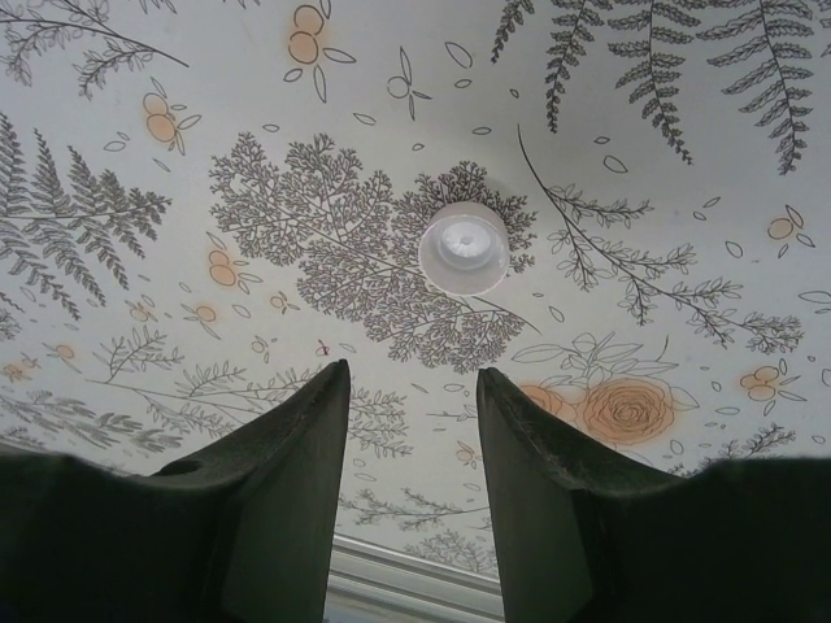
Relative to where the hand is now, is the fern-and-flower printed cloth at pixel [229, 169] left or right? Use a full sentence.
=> To bring the tool in line with the fern-and-flower printed cloth, nudge it left.
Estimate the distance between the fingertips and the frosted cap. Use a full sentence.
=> The distance separating the frosted cap from the fingertips is 5.2 centimeters.
